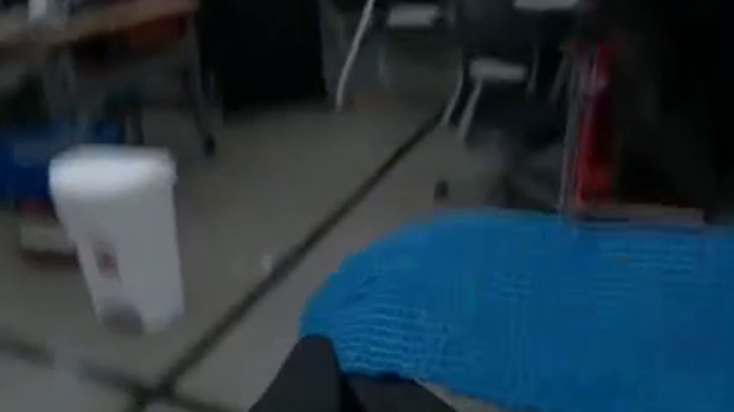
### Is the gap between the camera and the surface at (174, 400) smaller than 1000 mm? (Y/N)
N

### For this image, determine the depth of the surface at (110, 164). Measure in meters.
about 2.369 m

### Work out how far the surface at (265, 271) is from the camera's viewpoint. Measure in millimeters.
about 2876 mm

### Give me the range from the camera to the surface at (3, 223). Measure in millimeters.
about 3514 mm

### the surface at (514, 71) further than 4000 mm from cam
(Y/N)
N

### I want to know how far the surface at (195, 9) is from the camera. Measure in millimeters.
about 4320 mm

